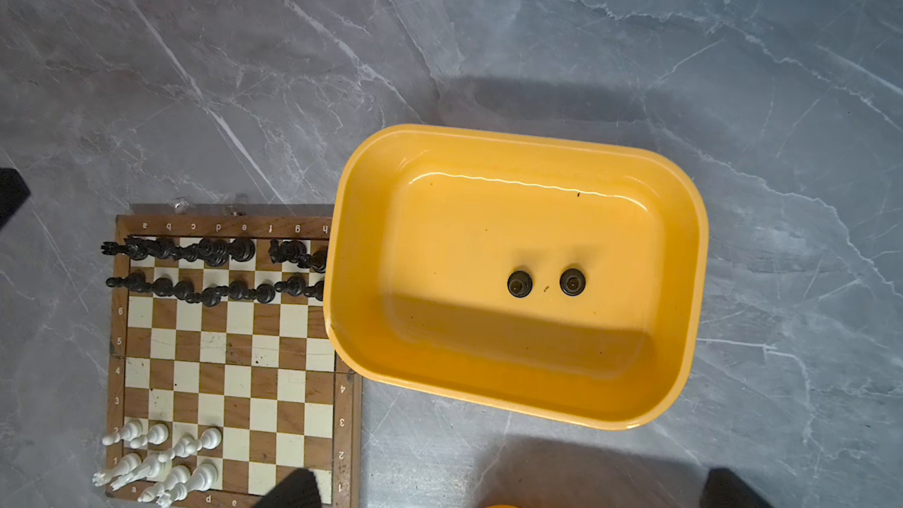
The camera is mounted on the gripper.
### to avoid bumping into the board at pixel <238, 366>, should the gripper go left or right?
right

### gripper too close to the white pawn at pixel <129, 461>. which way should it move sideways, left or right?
right

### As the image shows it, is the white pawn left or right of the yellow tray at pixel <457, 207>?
left

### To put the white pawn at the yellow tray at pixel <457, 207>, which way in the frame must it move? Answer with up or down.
up

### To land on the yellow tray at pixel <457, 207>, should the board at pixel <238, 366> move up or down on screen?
up

